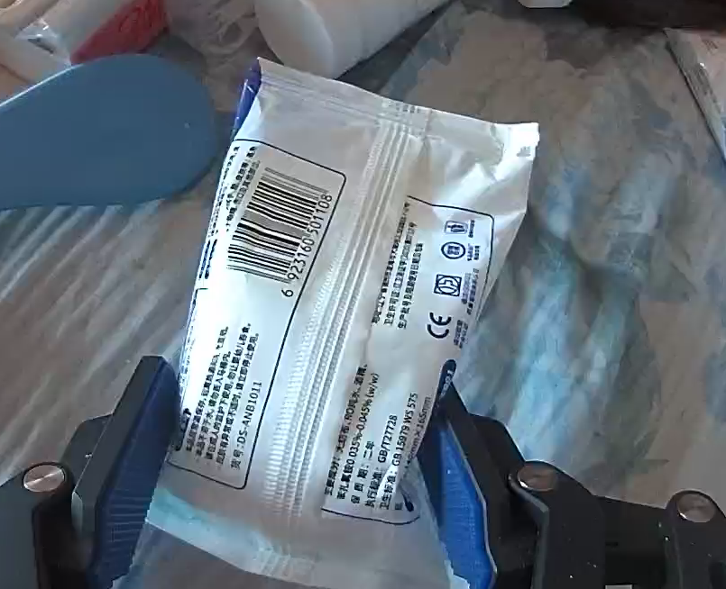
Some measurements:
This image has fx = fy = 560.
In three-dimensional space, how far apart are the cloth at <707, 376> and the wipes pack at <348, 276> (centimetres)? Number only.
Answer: 14.4
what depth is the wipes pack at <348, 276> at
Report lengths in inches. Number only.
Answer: 4.3
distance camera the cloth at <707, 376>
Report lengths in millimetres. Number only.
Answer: 170
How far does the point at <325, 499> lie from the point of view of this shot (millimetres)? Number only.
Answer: 106
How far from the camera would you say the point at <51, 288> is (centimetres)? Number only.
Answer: 15.7
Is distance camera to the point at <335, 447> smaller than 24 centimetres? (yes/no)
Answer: Yes
